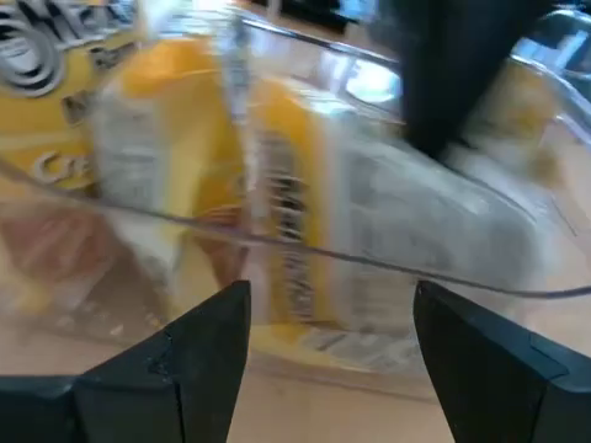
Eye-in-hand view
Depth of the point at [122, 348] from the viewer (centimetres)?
Maybe 16.3 centimetres.

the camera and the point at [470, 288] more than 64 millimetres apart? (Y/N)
Y

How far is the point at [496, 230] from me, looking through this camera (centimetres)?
Looks like 10.4 centimetres.

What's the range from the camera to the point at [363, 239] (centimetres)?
That's 11.0 centimetres.

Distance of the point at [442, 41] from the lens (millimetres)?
It's about 104 millimetres away.

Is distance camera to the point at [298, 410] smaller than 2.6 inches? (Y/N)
N

